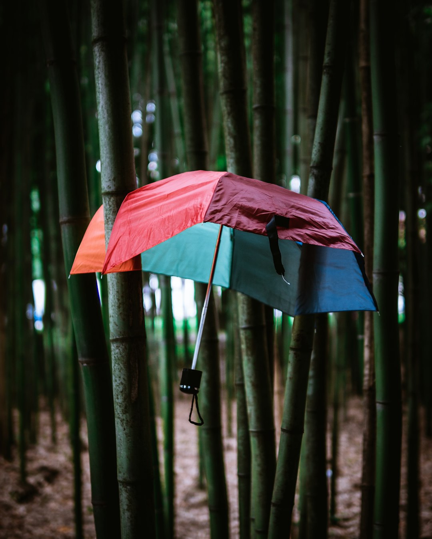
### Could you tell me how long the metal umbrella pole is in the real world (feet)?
2.0

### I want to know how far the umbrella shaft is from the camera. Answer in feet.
7.2

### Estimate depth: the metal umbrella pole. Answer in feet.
7.0

